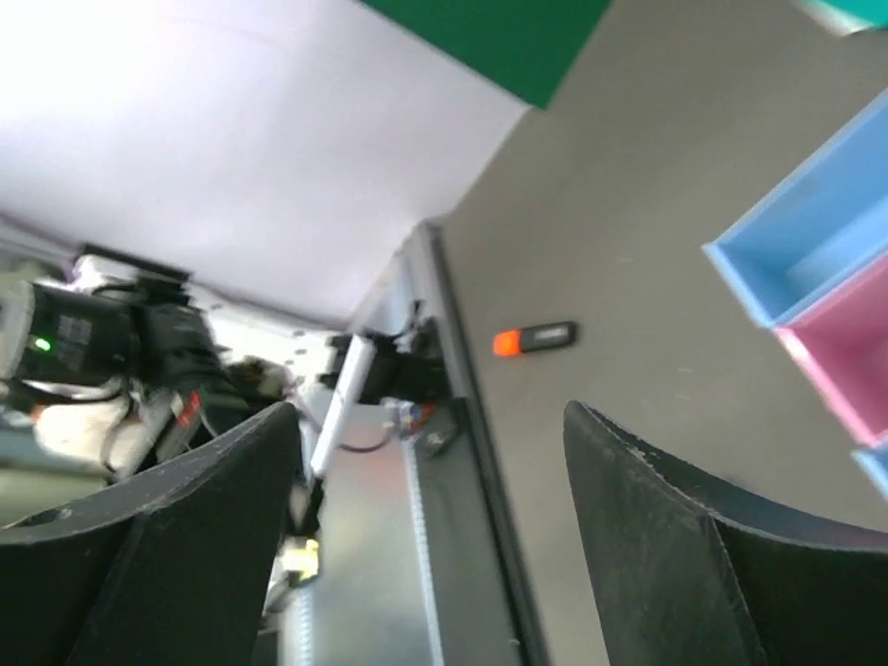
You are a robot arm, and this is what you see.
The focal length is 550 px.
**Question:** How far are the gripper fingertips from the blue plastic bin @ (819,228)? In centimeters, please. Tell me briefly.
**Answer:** approx 32.0cm

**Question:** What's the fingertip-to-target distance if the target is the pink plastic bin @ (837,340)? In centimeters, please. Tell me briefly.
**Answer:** Approximately 28.8cm.

